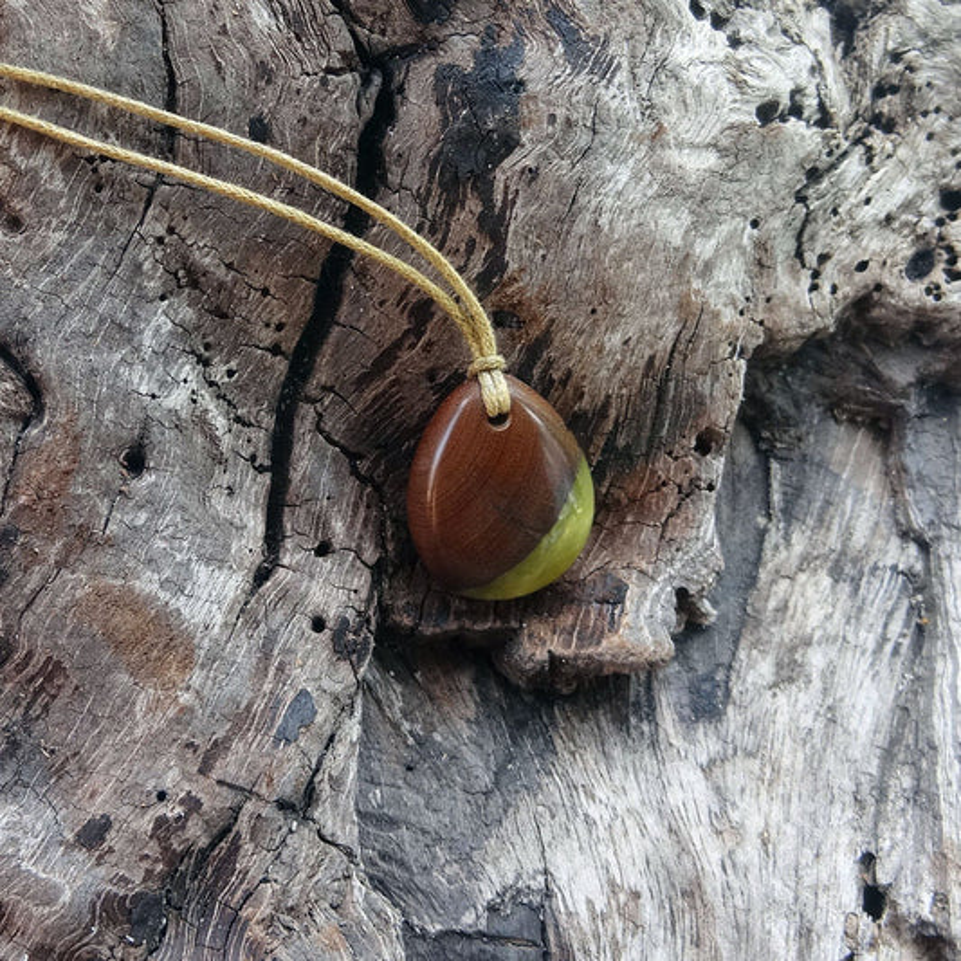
Prompt: Distance of the knot on pendant @ (x=491, y=384) from the lens?
Response: 8.7 in

Prompt: Distance from the knot on pendant @ (x=491, y=384) to point (x=680, y=253)?
Response: 1.6 in

Prompt: I want to know how far the brown resin pendant @ (x=498, y=494) is from the camera.
Response: 8.9 in

Prompt: What's the depth of the green resin stripe in this frame?
Response: 9.0 in

Prompt: How far into the scene is point (x=680, y=253), counting from the camera?
Response: 9.2 in

Prompt: At what distance from the camera does point (x=274, y=476) appear?
Response: 8.7 in

Prompt: What's the depth to point (x=761, y=228)?
Response: 9.5 in

Prompt: the depth at point (x=397, y=91)?
Response: 8.7 in

